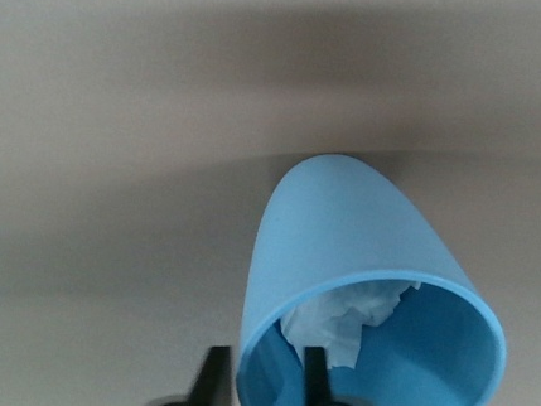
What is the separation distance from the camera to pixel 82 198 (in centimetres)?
23.4

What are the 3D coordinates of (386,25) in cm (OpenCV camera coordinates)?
(4.8, -7.4, 20.0)

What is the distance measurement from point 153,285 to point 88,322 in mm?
44

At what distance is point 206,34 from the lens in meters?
0.199

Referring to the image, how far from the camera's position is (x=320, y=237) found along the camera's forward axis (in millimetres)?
159

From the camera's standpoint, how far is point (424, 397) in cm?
17.7

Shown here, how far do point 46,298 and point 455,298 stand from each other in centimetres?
20.5

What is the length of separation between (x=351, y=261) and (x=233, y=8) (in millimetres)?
115

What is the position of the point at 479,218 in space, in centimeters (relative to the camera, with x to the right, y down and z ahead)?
(10.9, 0.8, 24.9)

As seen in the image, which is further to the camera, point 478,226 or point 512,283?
point 512,283

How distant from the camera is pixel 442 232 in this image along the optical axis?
0.829 ft

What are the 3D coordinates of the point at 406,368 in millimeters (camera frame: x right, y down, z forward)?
(54, 66, 193)

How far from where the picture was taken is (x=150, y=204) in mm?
237

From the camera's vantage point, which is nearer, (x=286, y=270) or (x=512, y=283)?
(x=286, y=270)

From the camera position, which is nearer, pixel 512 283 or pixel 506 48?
pixel 506 48

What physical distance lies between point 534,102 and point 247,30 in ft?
0.443

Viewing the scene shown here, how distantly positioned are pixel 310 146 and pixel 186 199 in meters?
0.065

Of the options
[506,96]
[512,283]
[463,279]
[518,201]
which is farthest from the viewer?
[512,283]

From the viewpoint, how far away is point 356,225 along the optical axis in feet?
0.534

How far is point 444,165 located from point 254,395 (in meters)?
0.142

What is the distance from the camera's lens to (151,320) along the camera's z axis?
27.3 cm

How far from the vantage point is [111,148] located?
0.222 meters

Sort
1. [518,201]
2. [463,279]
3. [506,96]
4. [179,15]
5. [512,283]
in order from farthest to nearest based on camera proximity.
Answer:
[512,283]
[518,201]
[506,96]
[179,15]
[463,279]
